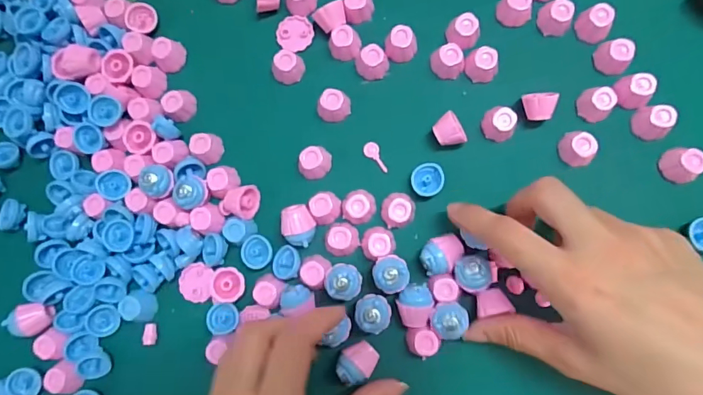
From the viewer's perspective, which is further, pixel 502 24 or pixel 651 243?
pixel 502 24

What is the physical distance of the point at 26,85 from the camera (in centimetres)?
28.9

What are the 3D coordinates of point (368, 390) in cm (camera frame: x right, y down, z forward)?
(0.9, 10.0, 23.7)

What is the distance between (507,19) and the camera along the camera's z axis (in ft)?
0.923

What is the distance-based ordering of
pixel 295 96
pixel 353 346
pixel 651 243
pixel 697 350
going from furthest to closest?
pixel 295 96 → pixel 353 346 → pixel 651 243 → pixel 697 350

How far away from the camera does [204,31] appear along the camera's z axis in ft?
0.990

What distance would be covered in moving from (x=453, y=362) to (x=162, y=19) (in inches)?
11.25

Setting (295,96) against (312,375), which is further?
(295,96)

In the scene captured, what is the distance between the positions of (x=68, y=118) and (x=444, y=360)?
27.9 cm

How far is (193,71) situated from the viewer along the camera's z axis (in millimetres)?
301

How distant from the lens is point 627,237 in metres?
0.207

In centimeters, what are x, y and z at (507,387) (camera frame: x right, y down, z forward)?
(8.9, 10.8, 26.0)

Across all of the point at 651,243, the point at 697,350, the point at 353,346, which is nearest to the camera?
the point at 697,350

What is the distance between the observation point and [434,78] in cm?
28.3

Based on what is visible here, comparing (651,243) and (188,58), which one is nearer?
(651,243)

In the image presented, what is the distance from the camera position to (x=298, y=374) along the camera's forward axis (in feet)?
0.713

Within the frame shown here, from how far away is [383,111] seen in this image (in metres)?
0.285

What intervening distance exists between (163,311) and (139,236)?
0.160ft

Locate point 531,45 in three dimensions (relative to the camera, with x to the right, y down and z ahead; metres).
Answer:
(0.112, -0.094, 0.283)

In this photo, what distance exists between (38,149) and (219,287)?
0.149m

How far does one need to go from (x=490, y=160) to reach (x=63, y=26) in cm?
28.2

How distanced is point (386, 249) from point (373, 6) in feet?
0.508

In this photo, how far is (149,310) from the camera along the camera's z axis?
281 millimetres
